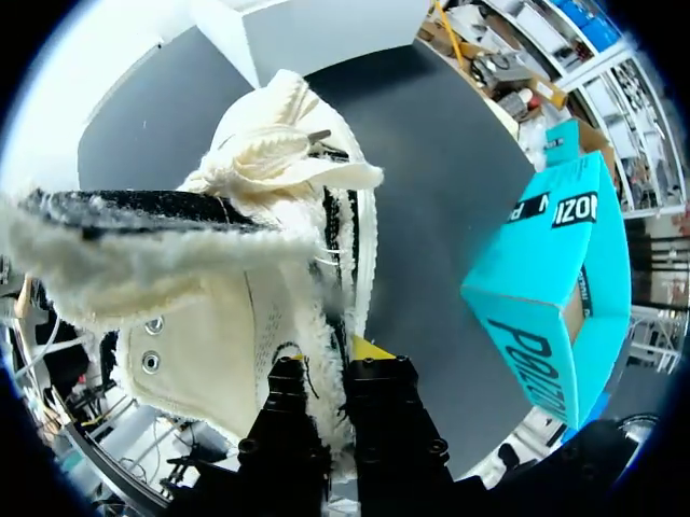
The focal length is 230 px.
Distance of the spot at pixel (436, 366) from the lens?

Around 259 mm.

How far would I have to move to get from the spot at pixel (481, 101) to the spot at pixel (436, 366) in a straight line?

Around 436 mm.

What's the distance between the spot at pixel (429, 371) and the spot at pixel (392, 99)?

Around 373 mm.

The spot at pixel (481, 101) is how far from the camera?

Around 279 mm.

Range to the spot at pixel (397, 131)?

Around 259 mm.

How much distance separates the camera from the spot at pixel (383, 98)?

Around 258 mm.

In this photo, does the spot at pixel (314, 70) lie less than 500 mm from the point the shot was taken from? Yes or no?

Yes.

